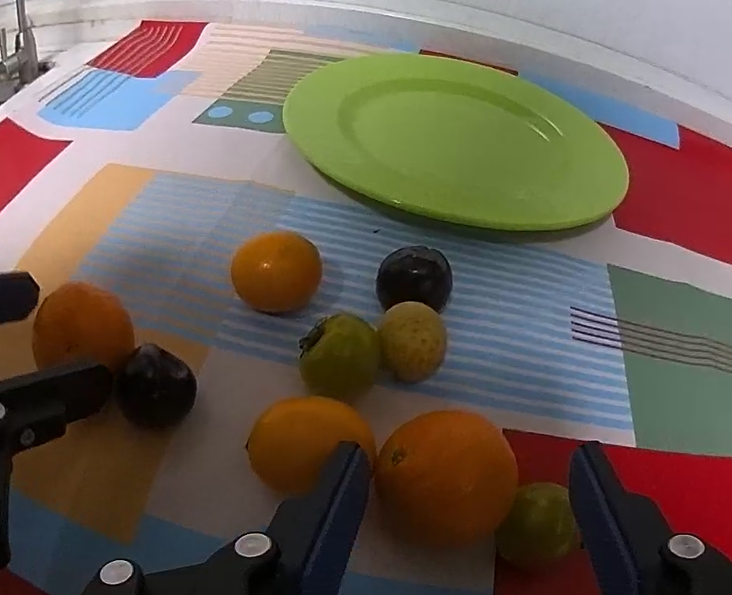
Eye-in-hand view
What distance separates the surface at (152, 515) from the surface at (231, 160)? No need to be exact.
8 inches
Tell me the distance between the camera and the surface at (724, 367). No need to be exact.
7 inches
Find out if the surface at (152, 515) is farther than 2.2 inches from the camera
Write 1 for yes and 0 for no.
1
depth of the surface at (231, 160)
No need to be exact.
10 inches
Report the point-to-point distance between the surface at (387, 488) and the surface at (724, 367). No need to be exact.
7 inches
